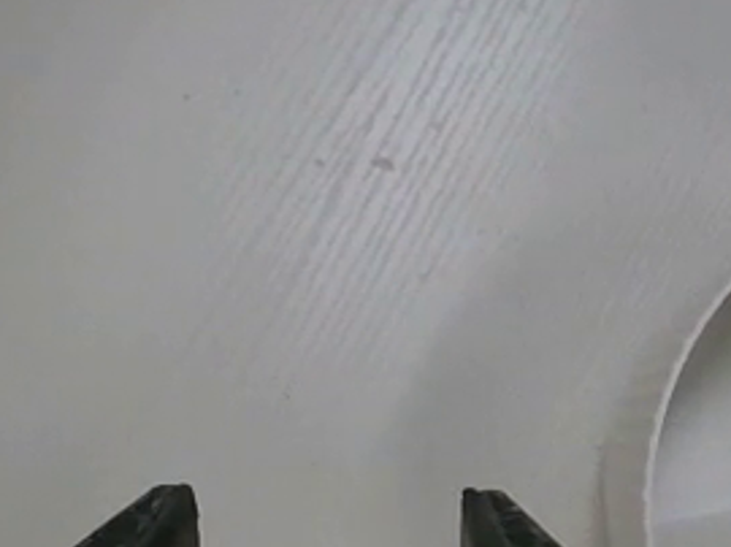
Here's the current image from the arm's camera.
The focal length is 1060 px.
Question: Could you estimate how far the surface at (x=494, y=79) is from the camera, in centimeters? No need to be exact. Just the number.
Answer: 34

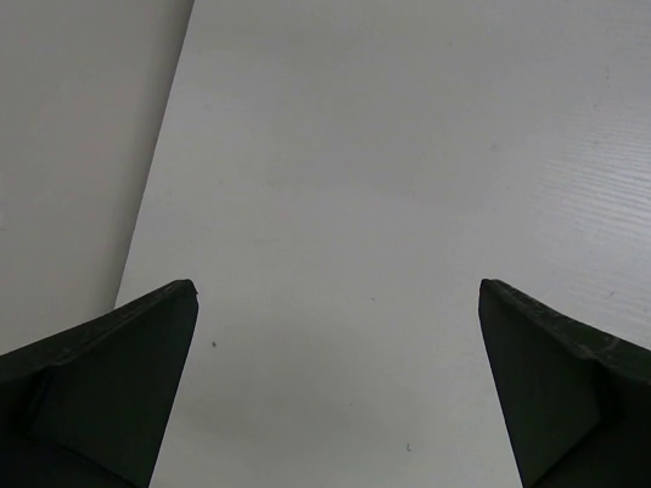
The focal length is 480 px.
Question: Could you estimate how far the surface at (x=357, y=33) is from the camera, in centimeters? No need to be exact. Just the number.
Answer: 33

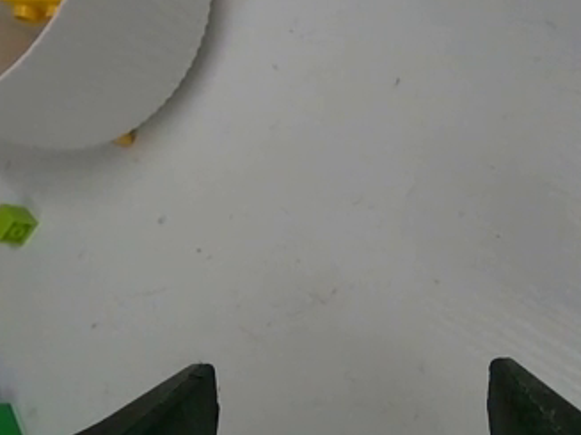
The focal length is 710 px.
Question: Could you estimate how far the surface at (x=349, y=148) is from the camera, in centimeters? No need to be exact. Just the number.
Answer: 31

